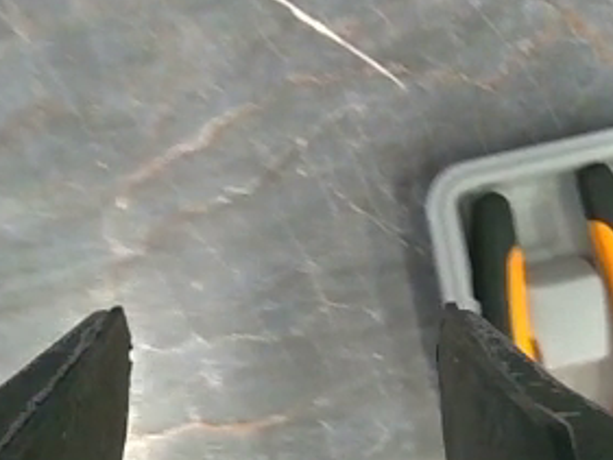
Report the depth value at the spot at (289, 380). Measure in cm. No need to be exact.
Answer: It's roughly 32 centimeters from the lens.
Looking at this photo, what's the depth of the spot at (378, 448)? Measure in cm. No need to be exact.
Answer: That's 32 centimeters.
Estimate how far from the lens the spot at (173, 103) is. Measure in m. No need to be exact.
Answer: The camera is 0.32 meters from the spot at (173, 103).
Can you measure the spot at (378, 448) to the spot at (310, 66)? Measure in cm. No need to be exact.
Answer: The distance is about 13 centimeters.
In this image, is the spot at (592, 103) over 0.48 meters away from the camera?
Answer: no
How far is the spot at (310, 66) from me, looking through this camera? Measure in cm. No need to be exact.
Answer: 32 centimeters from the camera.
